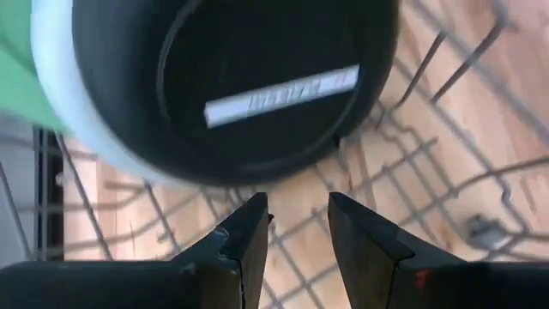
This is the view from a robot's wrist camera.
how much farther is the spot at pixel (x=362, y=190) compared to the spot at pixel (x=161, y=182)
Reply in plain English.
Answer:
I'd say 4.4 cm.
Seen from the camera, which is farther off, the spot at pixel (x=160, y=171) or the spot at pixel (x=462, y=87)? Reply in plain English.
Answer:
The spot at pixel (x=462, y=87) is deeper.
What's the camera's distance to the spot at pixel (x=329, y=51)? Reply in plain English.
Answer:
Estimated at 17.0 cm.
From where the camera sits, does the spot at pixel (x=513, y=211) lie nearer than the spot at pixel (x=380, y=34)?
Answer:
Nope
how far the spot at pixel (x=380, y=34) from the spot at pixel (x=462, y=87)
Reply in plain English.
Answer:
It's about 12.5 cm.
